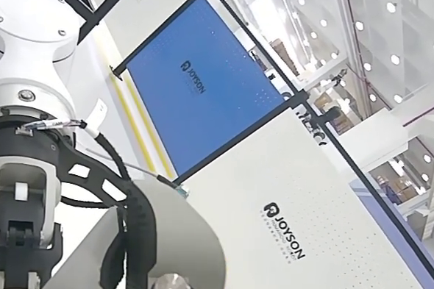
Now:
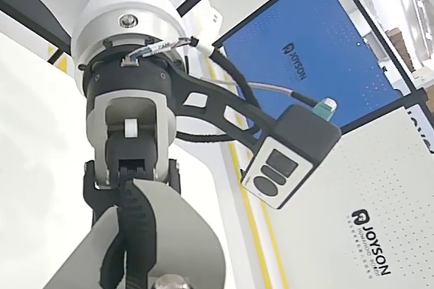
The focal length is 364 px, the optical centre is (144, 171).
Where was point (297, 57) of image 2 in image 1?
[194, 73]
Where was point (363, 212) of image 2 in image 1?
[273, 205]
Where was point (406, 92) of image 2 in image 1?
[290, 95]
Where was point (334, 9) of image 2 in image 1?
[220, 28]
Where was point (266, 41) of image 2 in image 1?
[166, 60]
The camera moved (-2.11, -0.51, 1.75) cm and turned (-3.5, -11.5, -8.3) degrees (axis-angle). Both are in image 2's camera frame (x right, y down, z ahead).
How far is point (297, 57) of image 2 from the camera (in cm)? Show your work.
Same point in image 1: (194, 73)
Lens distortion: small
Without the rotation = (194, 73) rotated by (3.5, 11.5, 8.3) degrees = (290, 57)
Parallax in x = 290 - 297 = -7 px, too small to triangulate
Estimated depth ≈ 155.5 cm
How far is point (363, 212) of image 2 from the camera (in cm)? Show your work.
Same point in image 1: (273, 205)
Lens distortion: small
Without the rotation = (273, 205) rotated by (3.5, 11.5, 8.3) degrees = (356, 210)
Parallax in x = 356 - 363 = -7 px, too small to triangulate
Estimated depth ≈ 124.2 cm
